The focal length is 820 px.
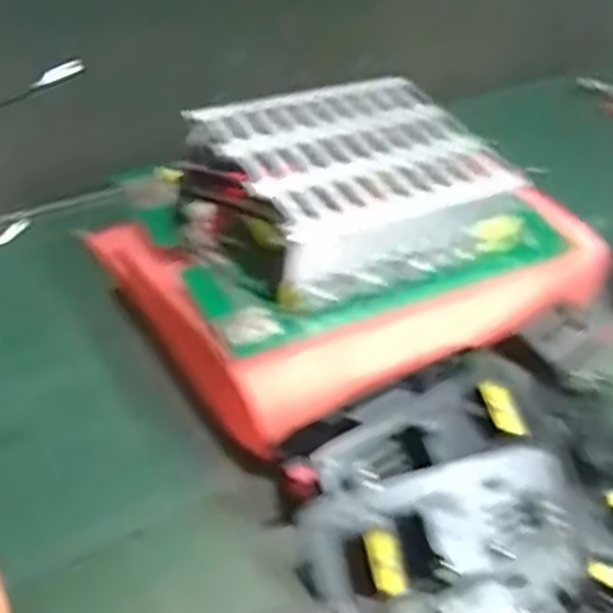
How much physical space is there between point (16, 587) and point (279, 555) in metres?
0.13

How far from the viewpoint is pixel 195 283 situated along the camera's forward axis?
19.08 inches

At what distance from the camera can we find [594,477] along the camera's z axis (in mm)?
447

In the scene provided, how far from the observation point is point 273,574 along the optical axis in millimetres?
405

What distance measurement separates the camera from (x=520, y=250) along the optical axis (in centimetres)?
53.2

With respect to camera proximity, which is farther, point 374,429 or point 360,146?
point 360,146

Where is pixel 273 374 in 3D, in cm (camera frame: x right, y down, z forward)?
(-1.8, 3.7, 44.5)

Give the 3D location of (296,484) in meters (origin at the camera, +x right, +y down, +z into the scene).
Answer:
(-0.005, 0.090, 0.417)

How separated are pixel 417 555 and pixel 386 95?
0.32m

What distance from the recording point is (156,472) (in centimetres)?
45.5

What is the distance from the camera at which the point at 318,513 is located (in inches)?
15.89

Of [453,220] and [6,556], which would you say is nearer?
[6,556]

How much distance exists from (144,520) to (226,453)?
0.189 feet

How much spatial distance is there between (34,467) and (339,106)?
300mm

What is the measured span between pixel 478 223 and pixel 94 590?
12.01 inches

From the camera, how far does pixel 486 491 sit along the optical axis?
1.408 ft

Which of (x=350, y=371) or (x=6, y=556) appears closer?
(x=6, y=556)

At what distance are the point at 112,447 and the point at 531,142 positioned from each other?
52.6cm

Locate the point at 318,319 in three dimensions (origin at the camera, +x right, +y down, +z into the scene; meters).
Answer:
(0.007, 0.008, 0.468)

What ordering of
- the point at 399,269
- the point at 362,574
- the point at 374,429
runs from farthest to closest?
1. the point at 399,269
2. the point at 374,429
3. the point at 362,574

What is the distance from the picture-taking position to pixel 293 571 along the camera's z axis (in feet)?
1.33

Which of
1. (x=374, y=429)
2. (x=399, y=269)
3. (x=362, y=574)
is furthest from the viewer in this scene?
(x=399, y=269)

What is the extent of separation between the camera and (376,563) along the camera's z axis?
15.30 inches
